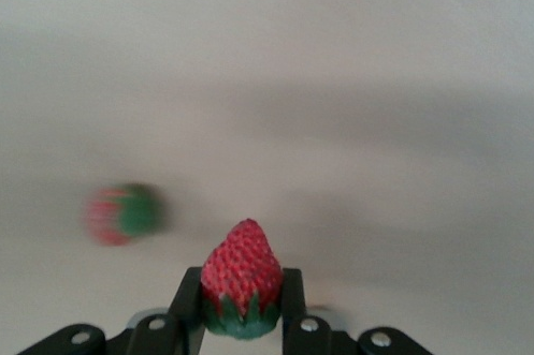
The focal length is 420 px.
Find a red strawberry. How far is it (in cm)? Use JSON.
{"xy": [242, 278], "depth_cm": 14.0}
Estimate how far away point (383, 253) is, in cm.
23.7
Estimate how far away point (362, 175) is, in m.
0.225
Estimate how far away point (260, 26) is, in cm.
20.4
